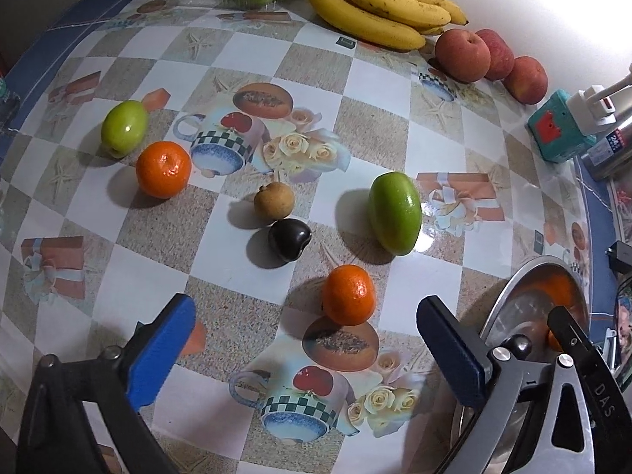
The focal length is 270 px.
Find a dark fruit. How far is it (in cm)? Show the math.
Pixel: (289, 240)
Endpoints: (270, 225), (304, 249)
Span in pixels = √((304 − 270)² + (249 − 225)²) = 42 px
Actual span ≈ 2.6 cm
Depth = focal length × actual span / span in pixels = 270 × 2.6 / 42 = 16.7 cm
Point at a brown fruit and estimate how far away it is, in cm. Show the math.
Pixel: (274, 201)
Endpoints: (260, 187), (289, 214)
Span in pixels = √((289 − 260)² + (214 − 187)²) = 40 px
Actual span ≈ 2.5 cm
Depth = focal length × actual span / span in pixels = 270 × 2.5 / 40 = 16.9 cm
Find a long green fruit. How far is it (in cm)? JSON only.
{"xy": [395, 212], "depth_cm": 16.4}
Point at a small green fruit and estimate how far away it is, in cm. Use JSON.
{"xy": [124, 129], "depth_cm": 16.1}
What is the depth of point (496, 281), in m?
0.19
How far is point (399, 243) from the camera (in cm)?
16.8
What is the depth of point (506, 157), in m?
0.24
